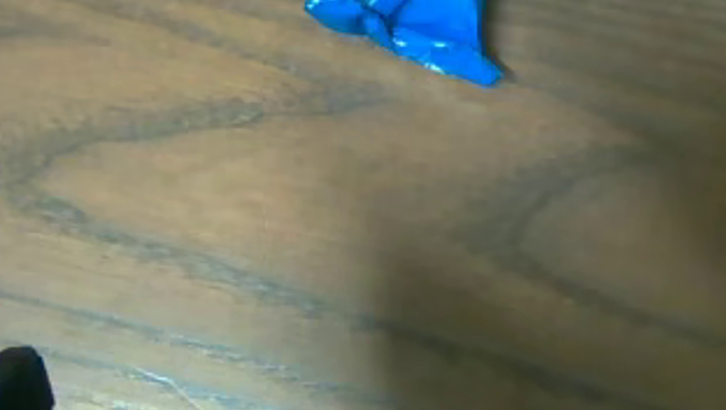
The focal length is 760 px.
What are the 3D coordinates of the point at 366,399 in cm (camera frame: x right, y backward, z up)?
(0.1, -20.0, -4.9)

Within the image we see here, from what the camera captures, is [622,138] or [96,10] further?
[96,10]

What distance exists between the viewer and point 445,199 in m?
0.214

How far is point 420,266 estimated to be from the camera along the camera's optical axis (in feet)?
0.685

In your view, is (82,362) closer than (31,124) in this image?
Yes

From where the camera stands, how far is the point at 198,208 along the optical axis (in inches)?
8.55

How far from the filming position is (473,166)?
8.49 inches

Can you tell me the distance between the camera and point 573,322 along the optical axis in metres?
0.202

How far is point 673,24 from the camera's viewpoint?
0.736 feet

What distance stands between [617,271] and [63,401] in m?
0.150

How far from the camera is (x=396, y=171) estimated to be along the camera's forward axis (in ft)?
0.711

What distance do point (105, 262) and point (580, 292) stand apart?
0.130 metres

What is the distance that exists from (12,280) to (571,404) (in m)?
0.153

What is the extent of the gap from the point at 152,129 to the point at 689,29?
16.6 centimetres

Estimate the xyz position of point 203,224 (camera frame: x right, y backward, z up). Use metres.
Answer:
(-0.044, -0.216, -0.005)

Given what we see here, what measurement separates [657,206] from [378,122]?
0.272 ft

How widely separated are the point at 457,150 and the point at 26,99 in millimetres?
130

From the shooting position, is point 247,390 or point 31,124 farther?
point 31,124

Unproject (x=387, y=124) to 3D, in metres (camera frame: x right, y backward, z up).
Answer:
(0.007, -0.221, 0.024)

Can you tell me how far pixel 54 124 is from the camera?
227 mm

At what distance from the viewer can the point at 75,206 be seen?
8.65 inches
